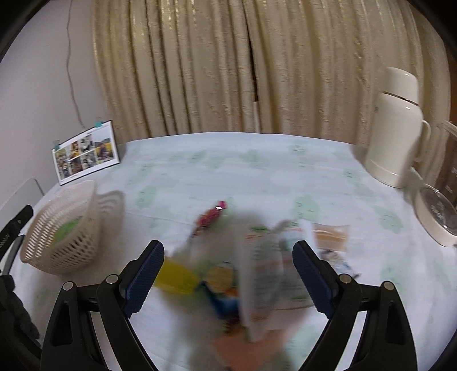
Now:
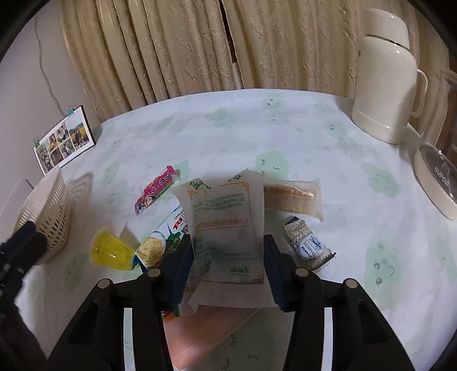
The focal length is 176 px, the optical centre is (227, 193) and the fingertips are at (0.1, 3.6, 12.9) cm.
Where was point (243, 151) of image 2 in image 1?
[281, 194]
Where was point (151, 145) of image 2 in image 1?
[190, 177]
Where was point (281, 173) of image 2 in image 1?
[314, 215]
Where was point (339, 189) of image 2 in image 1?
[358, 227]
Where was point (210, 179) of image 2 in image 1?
[257, 217]
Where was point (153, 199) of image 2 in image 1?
[205, 229]
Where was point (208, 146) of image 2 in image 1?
[249, 186]
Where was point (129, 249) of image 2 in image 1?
[192, 274]
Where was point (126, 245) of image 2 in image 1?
[187, 270]
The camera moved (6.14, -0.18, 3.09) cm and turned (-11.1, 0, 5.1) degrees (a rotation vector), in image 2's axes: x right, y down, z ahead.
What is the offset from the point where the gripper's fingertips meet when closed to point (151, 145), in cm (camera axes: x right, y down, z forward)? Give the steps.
Same point in image 1: (190, 177)
Lens distortion: too large to triangulate
Depth ≈ 29.7 cm
Right of the camera ≈ -14.1 cm
Down from the camera ≈ -8.9 cm
Offset = (right, down, depth) − fingertips = (-14.1, -8.9, 29.7) − (0.1, 3.6, 12.9) = (-14.2, -12.5, 16.8) cm
Between the fingers? no
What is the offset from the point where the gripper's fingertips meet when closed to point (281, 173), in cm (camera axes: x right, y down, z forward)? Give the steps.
Same point in image 1: (314, 215)
Lens distortion: too large to triangulate
Depth ≈ 19.3 cm
Right of the camera ≈ 6.2 cm
Down from the camera ≈ -2.3 cm
Offset = (right, down, depth) − fingertips = (6.2, -2.3, 19.3) − (0.1, 3.6, 12.9) = (6.1, -5.9, 6.4) cm
Between the fingers? no
